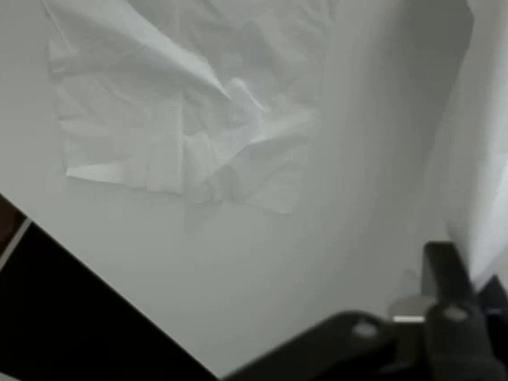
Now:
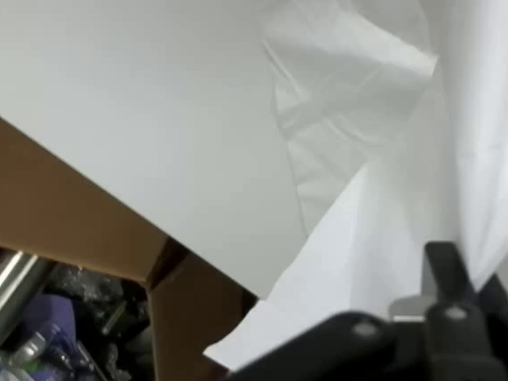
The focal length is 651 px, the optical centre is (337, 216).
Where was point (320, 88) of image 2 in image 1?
[88, 49]
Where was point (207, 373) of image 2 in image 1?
out of view
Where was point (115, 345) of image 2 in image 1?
out of view
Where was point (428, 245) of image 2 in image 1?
moved
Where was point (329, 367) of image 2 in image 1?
on the gripper
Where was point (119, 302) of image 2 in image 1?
out of view
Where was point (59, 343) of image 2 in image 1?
out of view
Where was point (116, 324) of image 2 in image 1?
out of view
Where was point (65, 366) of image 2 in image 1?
out of view
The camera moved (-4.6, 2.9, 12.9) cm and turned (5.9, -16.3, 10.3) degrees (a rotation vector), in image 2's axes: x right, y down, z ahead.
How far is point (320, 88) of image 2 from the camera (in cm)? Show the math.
In image 1: (88, 49)
Lens distortion: small
With the camera's turn undone = (88, 49) rotated by (-5.9, 16.3, -10.3) degrees = (269, 155)
Disparity in y = 155 - 88 = 67 px
Pixels from centre = 155 - 216 = -61 px
Depth = (focal length × move down - pixels from centre × move ahead) / disparity = (651 × 2.9 - (-61) × 12.9) / 67 = (1887.9 - (-786.9)) / 67 = 2674.8 / 67 = 39.9 cm
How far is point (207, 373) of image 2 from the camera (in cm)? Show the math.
In image 1: out of view, so can't triangulate
Estimated depth ≈ 122.2 cm
